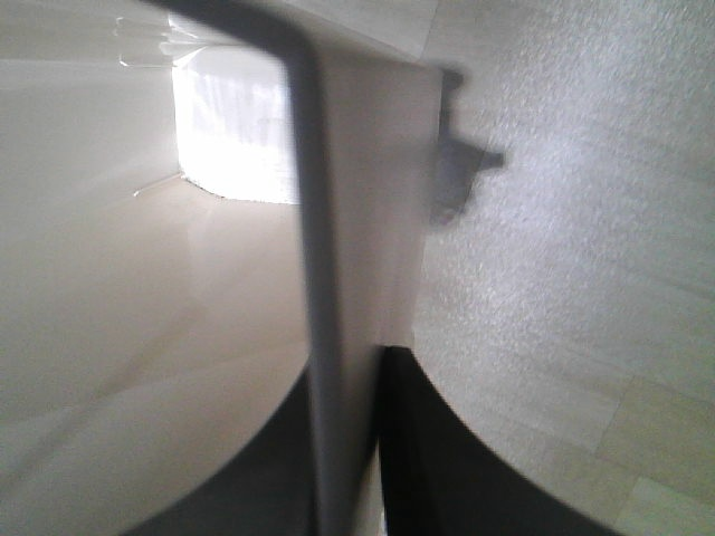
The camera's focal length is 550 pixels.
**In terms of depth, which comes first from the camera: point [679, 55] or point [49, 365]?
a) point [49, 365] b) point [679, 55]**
a) point [49, 365]

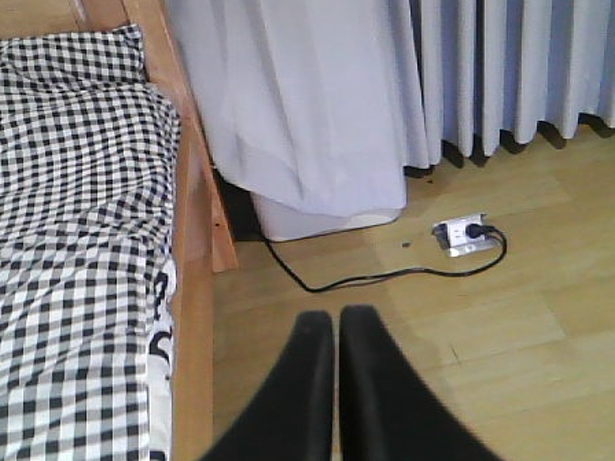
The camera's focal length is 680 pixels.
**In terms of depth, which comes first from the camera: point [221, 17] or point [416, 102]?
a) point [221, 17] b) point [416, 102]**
a) point [221, 17]

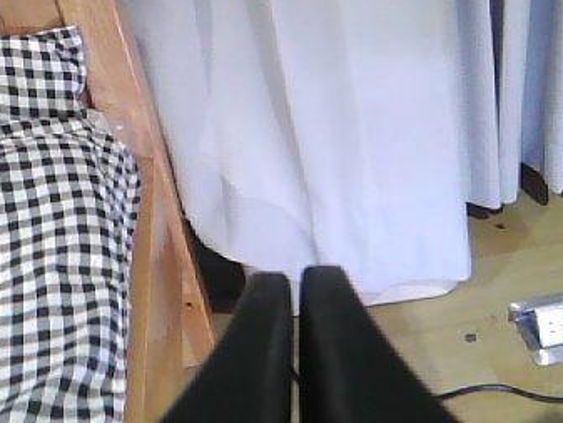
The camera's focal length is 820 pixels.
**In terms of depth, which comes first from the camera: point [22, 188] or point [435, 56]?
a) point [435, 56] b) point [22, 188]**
b) point [22, 188]

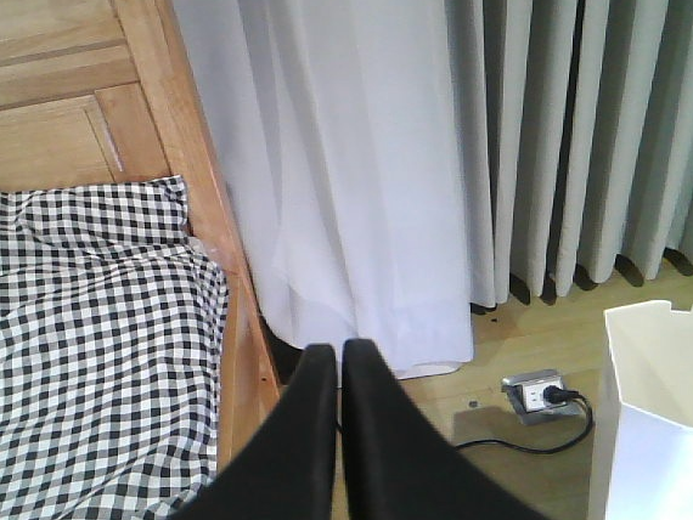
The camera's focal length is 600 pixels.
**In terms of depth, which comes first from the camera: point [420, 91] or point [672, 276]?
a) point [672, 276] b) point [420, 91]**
b) point [420, 91]

